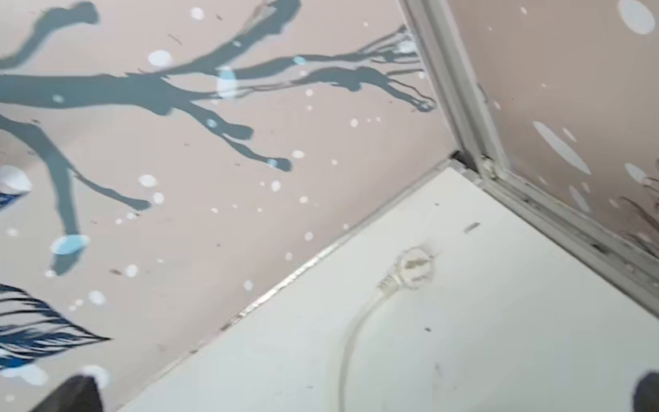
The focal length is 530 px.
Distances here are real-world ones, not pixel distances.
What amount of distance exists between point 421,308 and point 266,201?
202mm

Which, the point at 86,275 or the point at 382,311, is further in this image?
the point at 86,275

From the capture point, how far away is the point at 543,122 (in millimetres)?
467

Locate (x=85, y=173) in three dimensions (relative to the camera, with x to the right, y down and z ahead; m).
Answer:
(-0.224, -0.032, 0.514)

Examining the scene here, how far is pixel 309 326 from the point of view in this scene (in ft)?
1.72

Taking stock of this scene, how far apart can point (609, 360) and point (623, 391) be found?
20mm

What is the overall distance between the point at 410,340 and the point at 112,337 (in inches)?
12.22

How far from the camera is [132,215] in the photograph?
0.55m

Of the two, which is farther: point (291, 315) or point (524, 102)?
point (291, 315)

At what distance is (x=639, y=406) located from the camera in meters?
0.10

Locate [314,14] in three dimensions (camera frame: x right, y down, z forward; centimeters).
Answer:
(-1.5, -18.1, 51.5)

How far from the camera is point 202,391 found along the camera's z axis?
0.53 metres

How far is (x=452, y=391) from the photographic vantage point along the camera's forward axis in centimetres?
40.8

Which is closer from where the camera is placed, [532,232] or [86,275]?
[532,232]

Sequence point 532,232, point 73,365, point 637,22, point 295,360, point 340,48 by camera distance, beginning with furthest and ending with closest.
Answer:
point 73,365 > point 340,48 > point 295,360 > point 532,232 > point 637,22

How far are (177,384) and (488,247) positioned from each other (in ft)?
1.04

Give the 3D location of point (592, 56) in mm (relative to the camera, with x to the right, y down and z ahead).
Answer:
(181, -95, 342)

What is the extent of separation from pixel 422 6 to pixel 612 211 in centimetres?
25.0

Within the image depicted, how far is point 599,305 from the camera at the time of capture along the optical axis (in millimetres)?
394

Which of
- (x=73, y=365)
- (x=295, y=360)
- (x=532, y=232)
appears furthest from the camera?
(x=73, y=365)

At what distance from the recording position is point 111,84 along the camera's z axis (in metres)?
0.49

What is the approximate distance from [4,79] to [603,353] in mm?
506

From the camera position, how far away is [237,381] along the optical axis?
520mm
